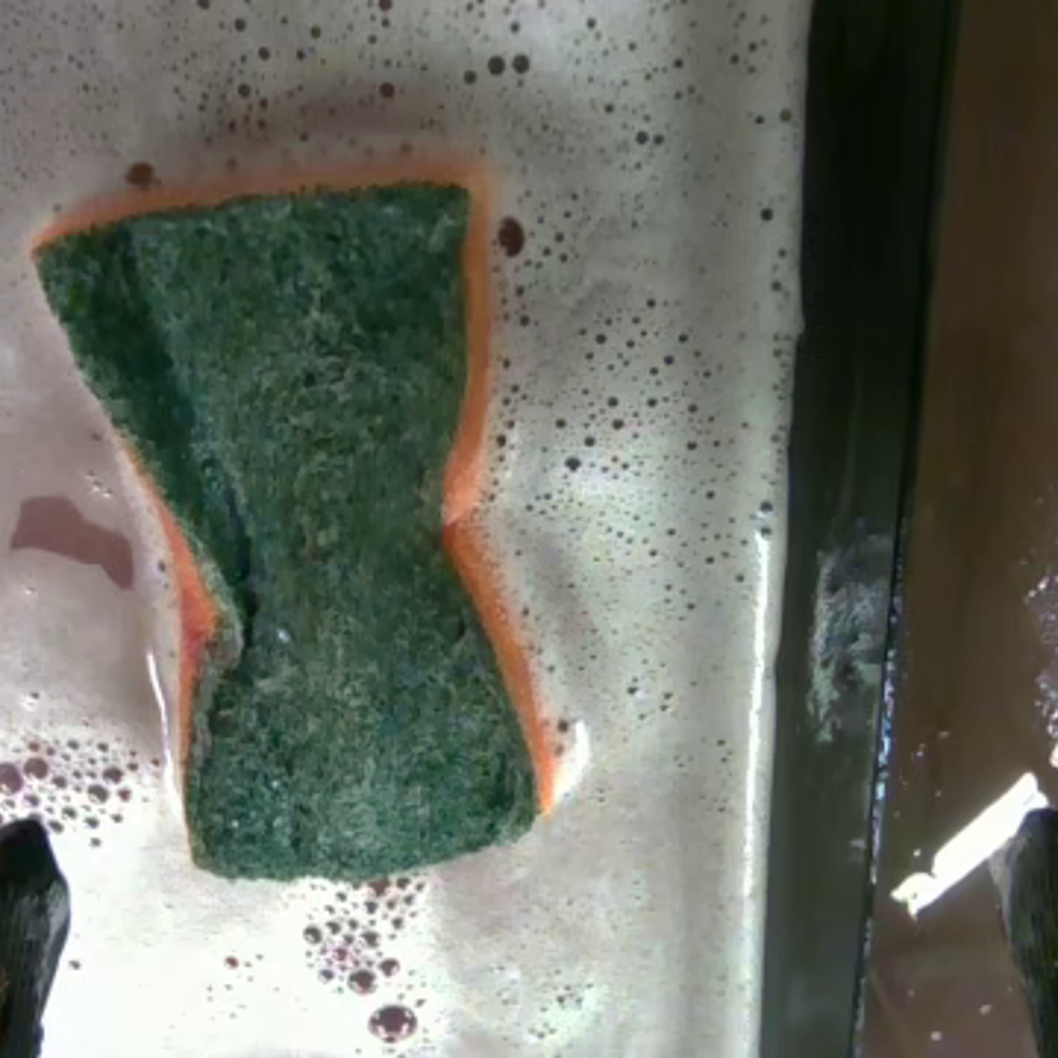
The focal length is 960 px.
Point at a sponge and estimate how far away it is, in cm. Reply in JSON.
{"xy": [318, 530], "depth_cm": 11.6}
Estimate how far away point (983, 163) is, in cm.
13.4
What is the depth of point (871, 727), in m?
0.16
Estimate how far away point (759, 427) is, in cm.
13.3
